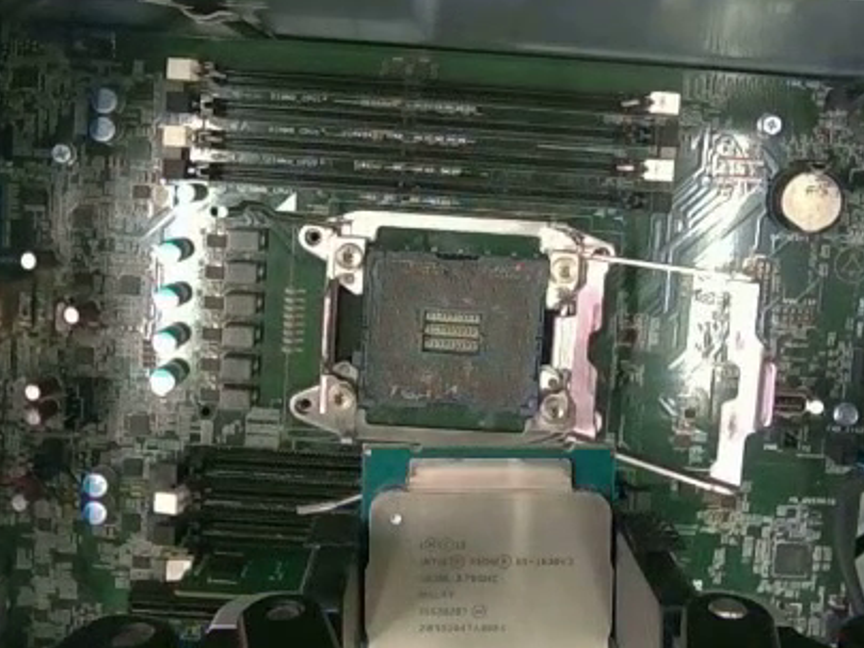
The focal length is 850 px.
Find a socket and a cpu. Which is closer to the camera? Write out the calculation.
Socket: pixel (444, 327), depth ≈ 27.7 cm
Cpu: pixel (483, 574), depth ≈ 14.3 cm
Compare the depths: 14.3 < 27.7
Answer: cpu
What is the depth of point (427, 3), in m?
0.218
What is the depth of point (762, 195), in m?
0.280
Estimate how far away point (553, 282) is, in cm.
27.6
